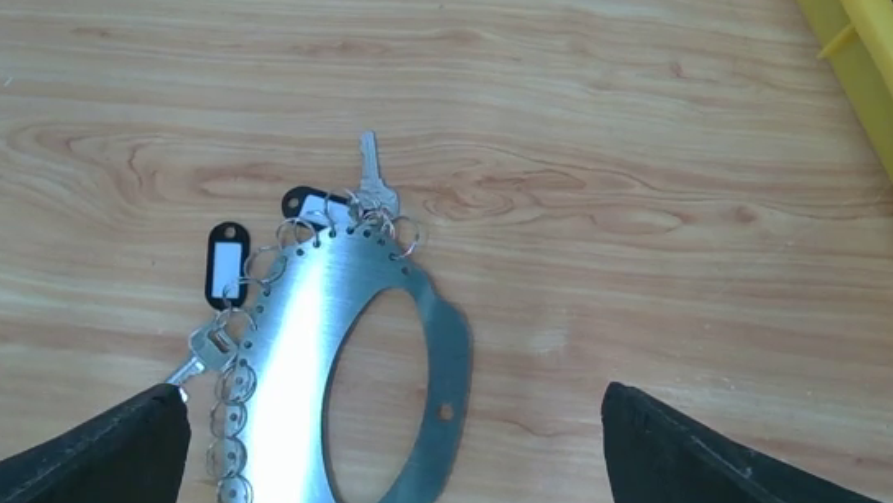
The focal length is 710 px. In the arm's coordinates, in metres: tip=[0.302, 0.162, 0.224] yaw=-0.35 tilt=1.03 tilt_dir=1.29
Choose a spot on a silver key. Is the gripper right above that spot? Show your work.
Silver key: pixel (374, 190)
Going straight down, the gripper lands at: (435, 412)
Offset right in the picture ≈ -0.030 m
Offset up in the picture ≈ 0.116 m
Picture right, in the arm's axes = (cos(yaw), sin(yaw)) = (cos(-0.35), sin(-0.35)) = (0.939, -0.343)
Picture up, in the arm's axes = (-sin(yaw), cos(yaw)) = (0.343, 0.939)
Move = offset right × picture right + offset up × picture up = -0.030 × (0.939, -0.343) + 0.116 × (0.343, 0.939) = (0.012, 0.119) m
New position = tip + move = (0.302, 0.162) + (0.012, 0.119) = (0.314, 0.281) m
Length of the move = √(0.012² + 0.119²) = 0.120 m
Lined up (within 0.02 m)? 0.120 ≥ 0.02, so no
